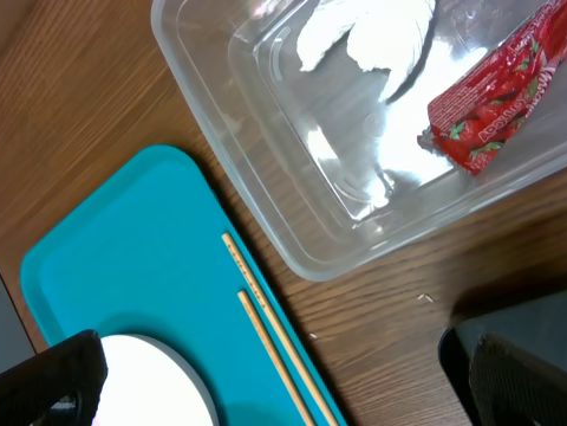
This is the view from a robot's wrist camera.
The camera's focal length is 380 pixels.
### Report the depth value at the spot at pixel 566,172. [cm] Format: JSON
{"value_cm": 23.6}

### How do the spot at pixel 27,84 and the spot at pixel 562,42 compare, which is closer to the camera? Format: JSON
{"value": "spot at pixel 562,42"}

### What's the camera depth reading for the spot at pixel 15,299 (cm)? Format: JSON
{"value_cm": 49.0}

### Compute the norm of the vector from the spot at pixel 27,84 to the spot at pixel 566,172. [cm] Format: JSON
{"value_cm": 50.4}

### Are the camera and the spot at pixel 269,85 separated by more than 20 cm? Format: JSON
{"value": true}

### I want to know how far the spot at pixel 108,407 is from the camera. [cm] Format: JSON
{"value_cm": 43.0}

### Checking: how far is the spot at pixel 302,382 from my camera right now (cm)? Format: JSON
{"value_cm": 33.2}

